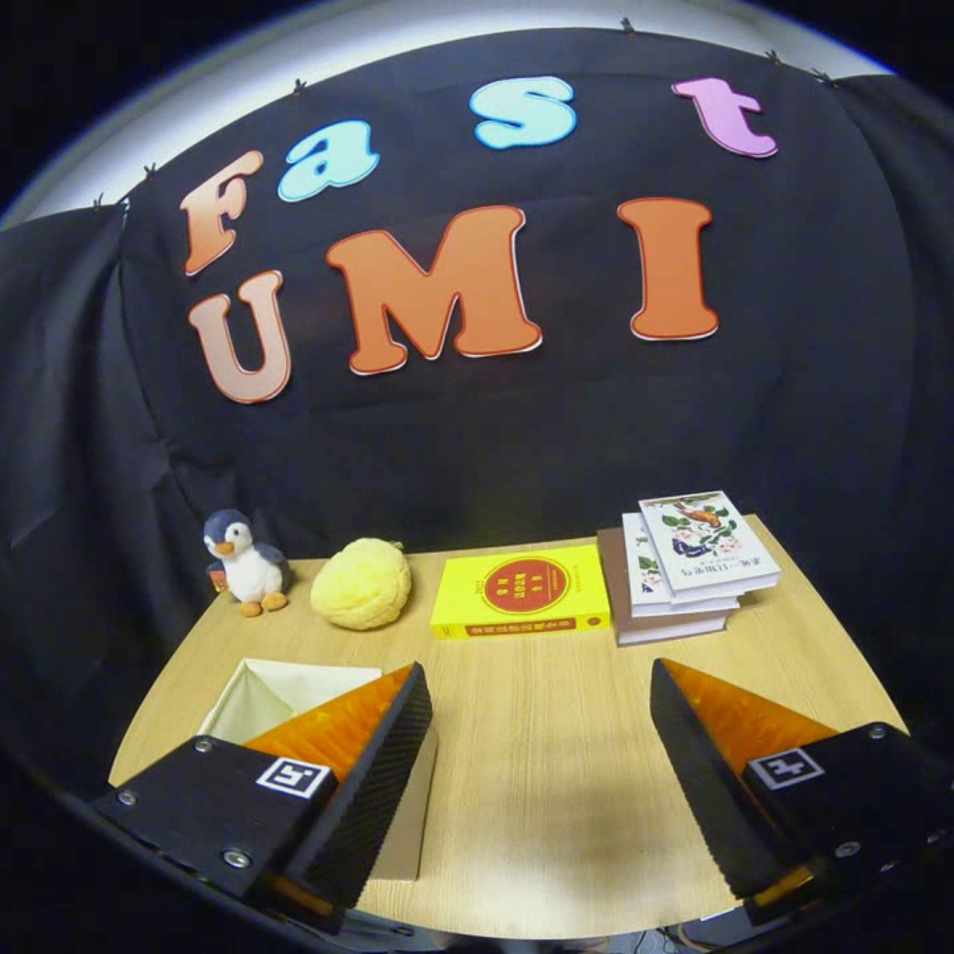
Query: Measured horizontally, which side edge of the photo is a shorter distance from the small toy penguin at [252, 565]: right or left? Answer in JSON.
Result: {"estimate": "left"}
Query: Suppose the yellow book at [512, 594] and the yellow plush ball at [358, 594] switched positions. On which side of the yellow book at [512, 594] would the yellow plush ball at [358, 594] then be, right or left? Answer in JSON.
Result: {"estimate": "right"}
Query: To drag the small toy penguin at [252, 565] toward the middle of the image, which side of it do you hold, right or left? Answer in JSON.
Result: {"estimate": "right"}
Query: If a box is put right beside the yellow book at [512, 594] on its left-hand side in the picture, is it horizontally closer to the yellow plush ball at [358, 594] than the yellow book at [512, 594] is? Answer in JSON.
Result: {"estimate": "yes"}
